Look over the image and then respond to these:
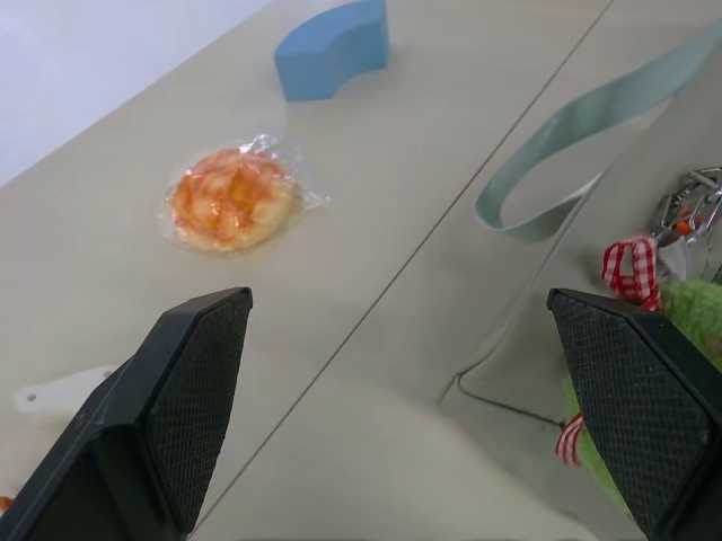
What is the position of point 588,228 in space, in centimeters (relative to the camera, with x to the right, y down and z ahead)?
(6.0, -1.2, 11.7)

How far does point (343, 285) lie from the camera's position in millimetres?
303

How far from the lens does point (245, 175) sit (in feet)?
1.089

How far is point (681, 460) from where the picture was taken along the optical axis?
6.1 centimetres

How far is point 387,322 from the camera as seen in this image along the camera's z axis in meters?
0.281

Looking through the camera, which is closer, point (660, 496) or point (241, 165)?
point (660, 496)

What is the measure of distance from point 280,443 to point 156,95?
0.429 metres

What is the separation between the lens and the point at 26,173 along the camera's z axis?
438 mm

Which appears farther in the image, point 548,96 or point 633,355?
point 548,96

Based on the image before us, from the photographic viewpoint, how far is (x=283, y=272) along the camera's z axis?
1.040ft

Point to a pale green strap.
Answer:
(587, 125)

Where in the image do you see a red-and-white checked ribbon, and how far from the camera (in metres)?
(628, 267), 0.104 metres

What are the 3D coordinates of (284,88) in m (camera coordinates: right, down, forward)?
(-0.075, -0.182, 0.435)

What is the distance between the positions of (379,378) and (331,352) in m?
0.035

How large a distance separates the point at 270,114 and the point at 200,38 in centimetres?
24.1

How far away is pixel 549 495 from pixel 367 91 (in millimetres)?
374

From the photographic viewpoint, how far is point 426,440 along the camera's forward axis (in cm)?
23.4

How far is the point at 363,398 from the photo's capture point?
0.254 meters

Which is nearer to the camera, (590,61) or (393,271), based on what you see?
(393,271)
